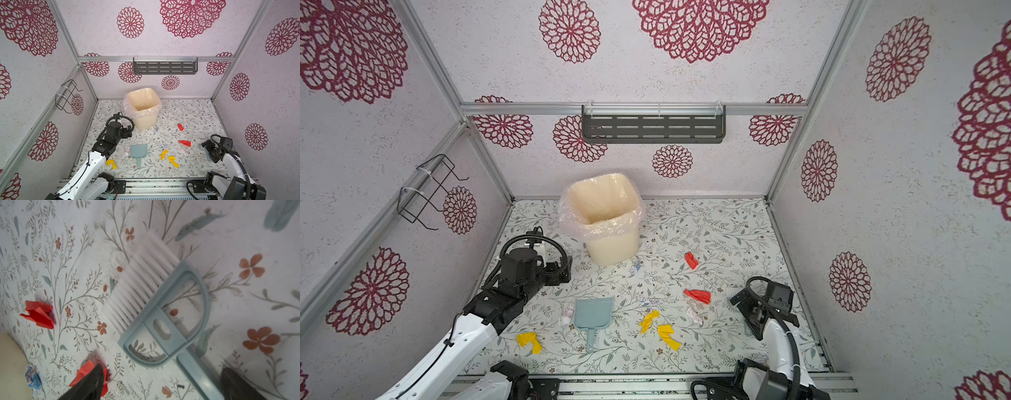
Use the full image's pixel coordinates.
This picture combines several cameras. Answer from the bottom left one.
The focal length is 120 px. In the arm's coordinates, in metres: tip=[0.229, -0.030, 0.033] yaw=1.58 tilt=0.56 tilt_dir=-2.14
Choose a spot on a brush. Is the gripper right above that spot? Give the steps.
Brush: pixel (155, 314)
Where the gripper would land: (172, 359)
Gap right in the image: about -0.017 m
Gap up in the image: about 0.039 m
Image right, in the arm's axes = (cos(yaw), sin(yaw)) = (cos(1.58), sin(1.58)) = (-0.009, 1.000)
Image up, in the arm's axes = (-sin(yaw), cos(yaw)) = (-1.000, -0.009)
Move = gap right * image right + gap up * image up = -0.017 * (-0.009, 1.000) + 0.039 * (-1.000, -0.009) = (-0.039, -0.017) m
New position = tip + move = (0.229, -0.030) + (-0.039, -0.017) = (0.190, -0.047) m
Length of the move = sqrt((-0.039)^2 + (-0.017)^2) = 0.043 m
Lined up (within 0.02 m)? 0.043 >= 0.02, so no
